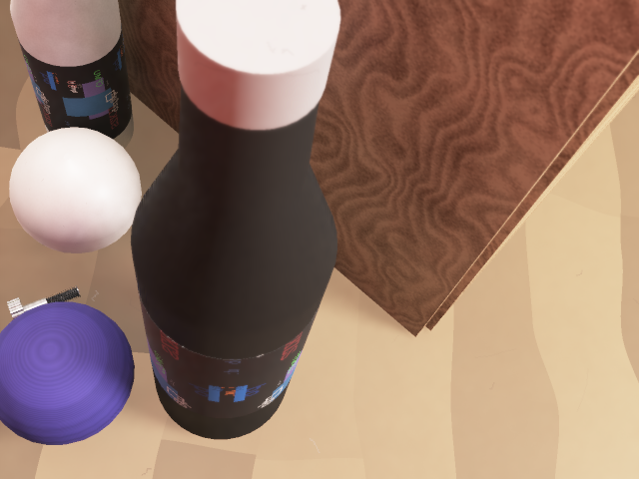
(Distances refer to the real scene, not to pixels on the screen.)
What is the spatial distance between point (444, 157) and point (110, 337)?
14.6 cm

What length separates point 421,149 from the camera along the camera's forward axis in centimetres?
26.3

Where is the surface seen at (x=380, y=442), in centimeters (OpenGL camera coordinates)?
(2.8, -9.1, -33.8)

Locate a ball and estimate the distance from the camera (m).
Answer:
[63,373], 0.277 m

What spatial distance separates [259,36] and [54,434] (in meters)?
0.206

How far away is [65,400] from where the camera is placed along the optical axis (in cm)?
27.8

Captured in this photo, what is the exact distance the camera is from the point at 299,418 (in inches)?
13.30

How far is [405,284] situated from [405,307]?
0.019m

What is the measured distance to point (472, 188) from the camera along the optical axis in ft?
0.845

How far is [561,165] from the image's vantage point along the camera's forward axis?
233 millimetres

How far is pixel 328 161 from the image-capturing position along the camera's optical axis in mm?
310

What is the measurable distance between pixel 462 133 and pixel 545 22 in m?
0.055

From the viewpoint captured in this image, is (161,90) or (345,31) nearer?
(345,31)

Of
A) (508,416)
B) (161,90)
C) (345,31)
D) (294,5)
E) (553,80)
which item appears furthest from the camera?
(161,90)

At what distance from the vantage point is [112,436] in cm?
32.3

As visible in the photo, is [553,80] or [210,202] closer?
[210,202]

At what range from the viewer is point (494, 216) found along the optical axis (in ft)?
0.852

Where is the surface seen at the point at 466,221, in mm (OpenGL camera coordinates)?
(53, 7, -273)
